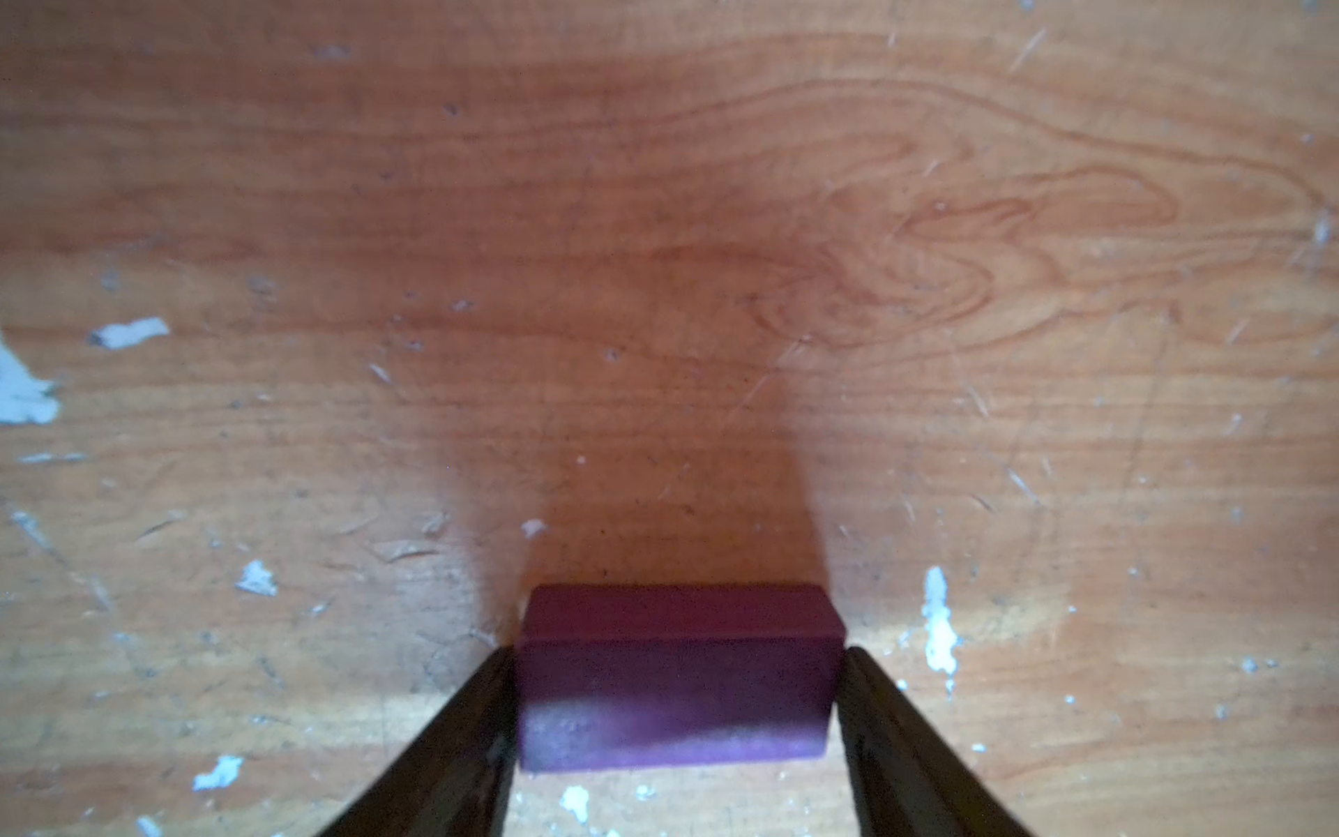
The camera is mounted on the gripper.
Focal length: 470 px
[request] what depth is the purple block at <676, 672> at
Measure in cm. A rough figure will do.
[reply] I'd estimate 8 centimetres.
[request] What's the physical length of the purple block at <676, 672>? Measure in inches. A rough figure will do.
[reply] Looks like 2 inches.
